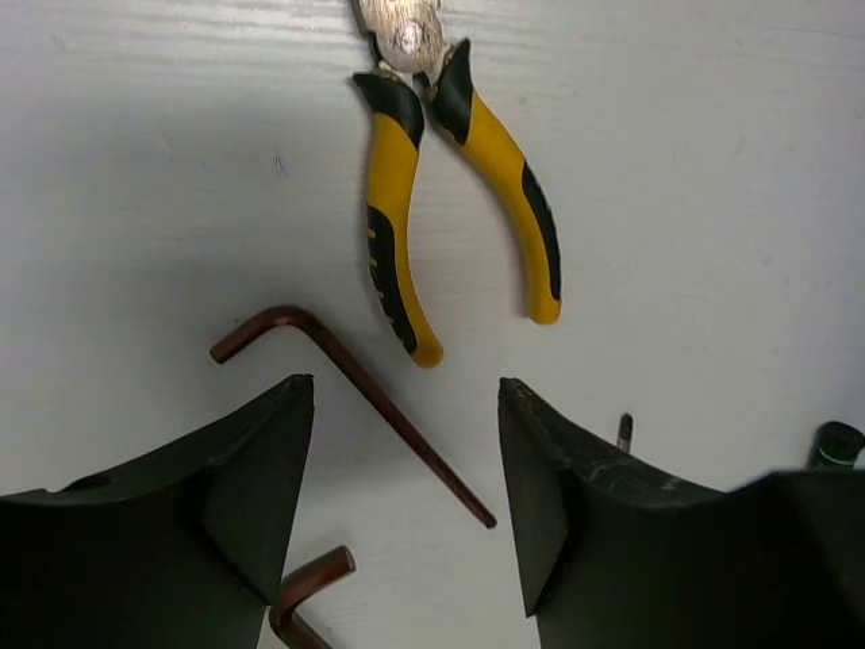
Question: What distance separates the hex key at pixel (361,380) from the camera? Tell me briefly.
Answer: 194 millimetres, roughly.

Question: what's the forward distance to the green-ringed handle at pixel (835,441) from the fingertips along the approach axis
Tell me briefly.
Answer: Around 47 millimetres to go.

